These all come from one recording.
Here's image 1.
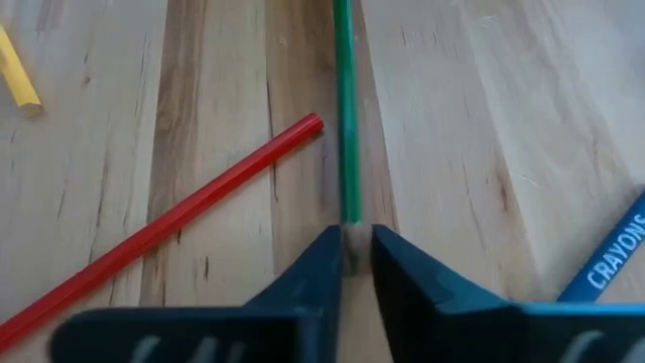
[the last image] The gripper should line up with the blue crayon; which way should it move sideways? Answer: Right.
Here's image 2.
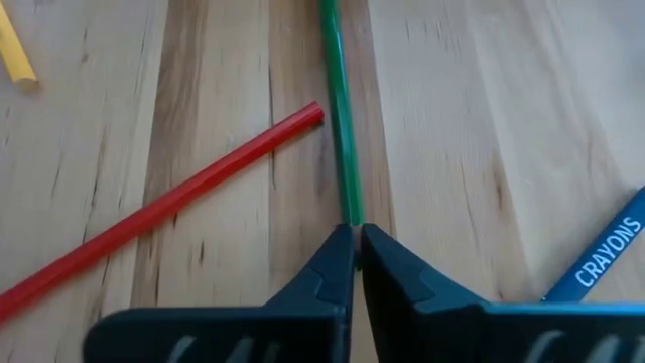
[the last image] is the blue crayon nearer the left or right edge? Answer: Right.
